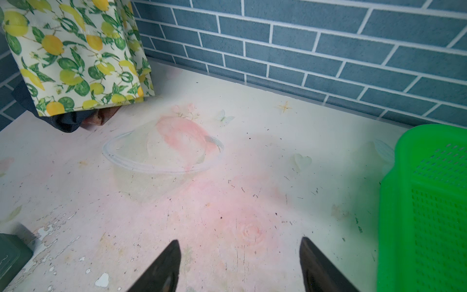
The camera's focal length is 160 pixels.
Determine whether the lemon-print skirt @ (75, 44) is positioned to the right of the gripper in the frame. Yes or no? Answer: no
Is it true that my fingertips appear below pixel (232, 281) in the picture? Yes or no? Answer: no
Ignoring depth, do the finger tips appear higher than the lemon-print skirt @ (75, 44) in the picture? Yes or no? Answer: no
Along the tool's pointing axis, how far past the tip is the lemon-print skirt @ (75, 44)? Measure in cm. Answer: roughly 28.0 centimetres
